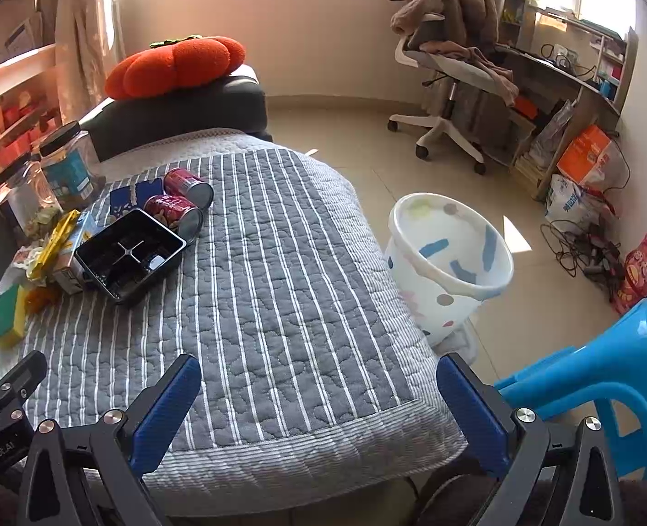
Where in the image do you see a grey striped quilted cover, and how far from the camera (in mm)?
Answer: column 272, row 265, 335mm
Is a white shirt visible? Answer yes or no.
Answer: no
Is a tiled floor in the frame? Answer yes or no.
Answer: yes
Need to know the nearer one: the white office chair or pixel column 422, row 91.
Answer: white office chair
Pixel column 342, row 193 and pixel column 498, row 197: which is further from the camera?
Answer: pixel column 498, row 197
